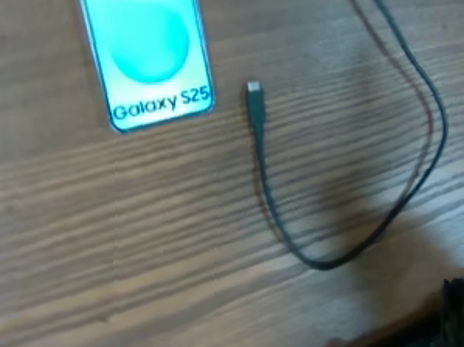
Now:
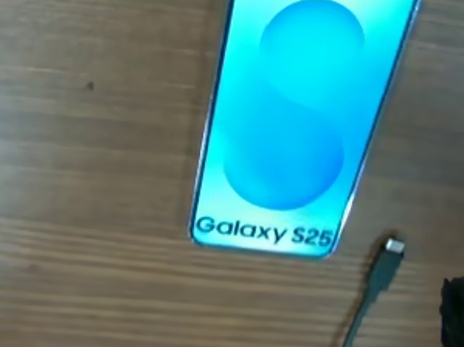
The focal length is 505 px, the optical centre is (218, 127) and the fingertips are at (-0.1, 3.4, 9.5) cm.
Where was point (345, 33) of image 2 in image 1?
out of view
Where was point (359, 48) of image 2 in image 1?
out of view
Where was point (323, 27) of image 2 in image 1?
out of view
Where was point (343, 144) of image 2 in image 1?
[182, 18]
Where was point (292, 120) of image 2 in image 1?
[142, 14]
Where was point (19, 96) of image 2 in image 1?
out of view
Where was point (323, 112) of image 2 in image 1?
[158, 1]
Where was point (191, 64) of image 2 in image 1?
[64, 0]
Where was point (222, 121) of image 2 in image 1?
[100, 31]
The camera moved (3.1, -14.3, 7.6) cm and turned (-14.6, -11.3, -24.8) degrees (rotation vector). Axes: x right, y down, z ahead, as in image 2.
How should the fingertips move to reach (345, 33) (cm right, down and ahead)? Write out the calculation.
In image 1: out of view, so can't triangulate
Depth by eye ≈ 19.1 cm
Right of the camera = (x − centre x) × depth / focal length = (345 − 218) × 19.1 / 505 = 4.8 cm
Down from the camera = (y − centre y) × depth / focal length = (33 − 127) × 19.1 / 505 = -3.6 cm
From the fingertips = (right, down, depth) − fingertips = (4.8, -3.6, 19.1) − (-0.1, 3.4, 9.5) = (4.9, -7.0, 9.6) cm
If I closed now, would that point be between the fingertips? no
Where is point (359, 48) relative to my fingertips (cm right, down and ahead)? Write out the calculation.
In image 1: out of view, so can't triangulate
Depth by eye ≈ 19.4 cm
Right of the camera = (x − centre x) × depth / focal length = (359 − 218) × 19.4 / 505 = 5.4 cm
Down from the camera = (y − centre y) × depth / focal length = (48 − 127) × 19.4 / 505 = -3.0 cm
From the fingertips = (right, down, depth) − fingertips = (5.4, -3.0, 19.4) − (-0.1, 3.4, 9.5) = (5.5, -6.4, 9.9) cm
If I closed now, would that point be between the fingertips? no
